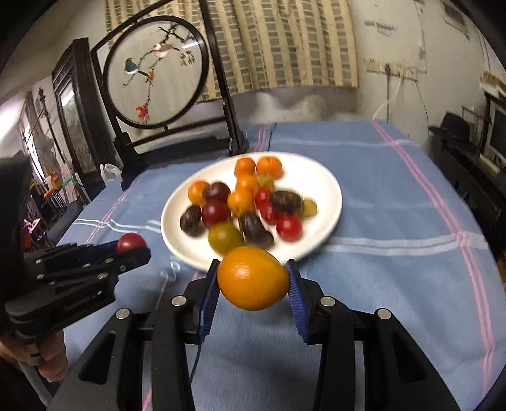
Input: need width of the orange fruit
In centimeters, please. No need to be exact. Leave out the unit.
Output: 4
